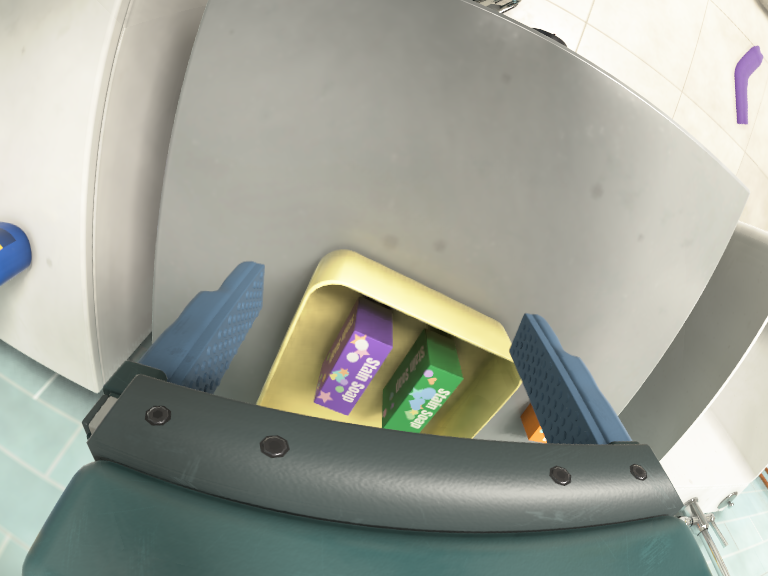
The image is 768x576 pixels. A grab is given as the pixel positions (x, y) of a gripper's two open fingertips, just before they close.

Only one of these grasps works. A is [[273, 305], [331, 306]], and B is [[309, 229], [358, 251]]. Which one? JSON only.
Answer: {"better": "A", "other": "slips"}

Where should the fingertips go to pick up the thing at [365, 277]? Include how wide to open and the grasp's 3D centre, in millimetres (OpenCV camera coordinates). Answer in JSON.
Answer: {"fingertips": [[363, 239], [370, 308]], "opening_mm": 60, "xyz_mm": [-13, -10, 305]}

